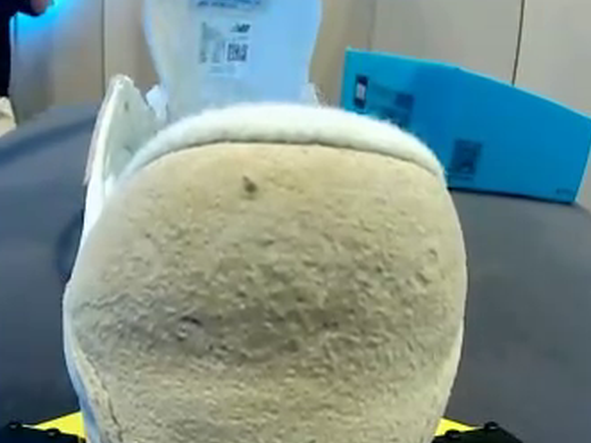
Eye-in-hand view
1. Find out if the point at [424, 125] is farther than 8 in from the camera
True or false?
true
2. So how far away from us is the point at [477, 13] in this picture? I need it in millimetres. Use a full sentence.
In camera coordinates, the point at [477, 13] has a depth of 1600 mm.
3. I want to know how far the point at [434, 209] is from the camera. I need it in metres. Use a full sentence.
Relative to the camera, the point at [434, 209] sits at a depth of 0.058 m.
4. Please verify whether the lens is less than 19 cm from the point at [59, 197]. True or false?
false
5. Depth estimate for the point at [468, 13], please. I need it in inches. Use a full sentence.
The point at [468, 13] lies at roughly 63.4 in from the camera.
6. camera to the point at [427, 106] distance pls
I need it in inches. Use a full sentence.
In this image, the depth of the point at [427, 106] is roughly 16.5 in.
